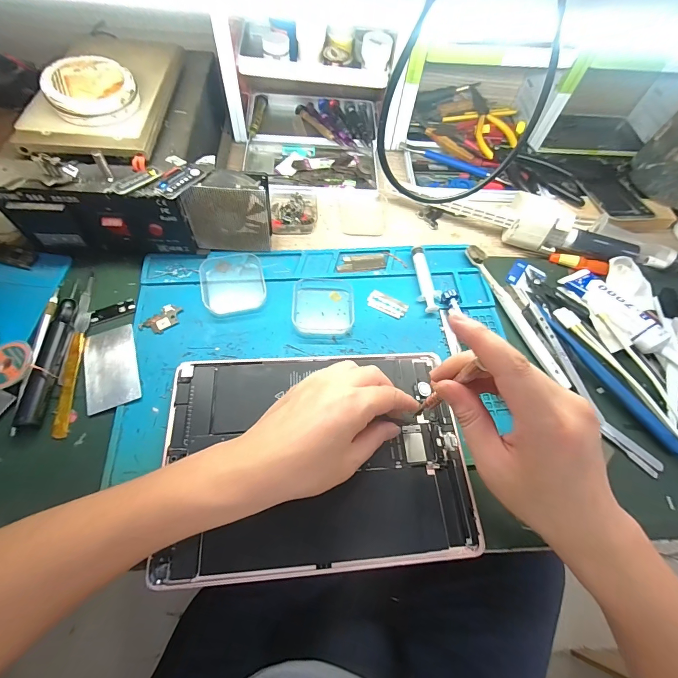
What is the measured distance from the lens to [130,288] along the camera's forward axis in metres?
0.365

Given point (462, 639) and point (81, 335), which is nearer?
point (81, 335)

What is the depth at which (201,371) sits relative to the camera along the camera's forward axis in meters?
0.319

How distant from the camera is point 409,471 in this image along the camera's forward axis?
0.957 ft

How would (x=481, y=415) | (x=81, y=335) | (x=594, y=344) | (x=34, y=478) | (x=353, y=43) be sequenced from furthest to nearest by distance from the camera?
(x=353, y=43)
(x=594, y=344)
(x=81, y=335)
(x=34, y=478)
(x=481, y=415)

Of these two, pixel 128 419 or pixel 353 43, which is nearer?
pixel 128 419

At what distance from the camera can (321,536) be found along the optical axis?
0.878 ft

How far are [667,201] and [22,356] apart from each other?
0.750 meters

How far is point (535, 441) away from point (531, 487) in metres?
0.030

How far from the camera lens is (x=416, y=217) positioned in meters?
0.442

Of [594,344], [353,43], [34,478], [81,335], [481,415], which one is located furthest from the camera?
[353,43]

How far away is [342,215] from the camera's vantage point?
43.2cm

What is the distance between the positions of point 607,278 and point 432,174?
253mm

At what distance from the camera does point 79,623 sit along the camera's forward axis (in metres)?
0.818

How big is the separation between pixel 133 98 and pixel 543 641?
0.773 m

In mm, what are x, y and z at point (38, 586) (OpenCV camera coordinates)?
(-163, 134, 188)

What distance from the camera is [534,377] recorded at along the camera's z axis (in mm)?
187

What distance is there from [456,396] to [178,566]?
232 millimetres

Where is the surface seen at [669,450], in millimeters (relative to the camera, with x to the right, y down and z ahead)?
(300, 101, 314)

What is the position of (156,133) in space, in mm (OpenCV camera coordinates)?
(-174, -197, 330)

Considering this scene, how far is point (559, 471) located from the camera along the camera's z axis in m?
0.184

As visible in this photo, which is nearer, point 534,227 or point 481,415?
point 481,415

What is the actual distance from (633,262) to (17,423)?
632mm
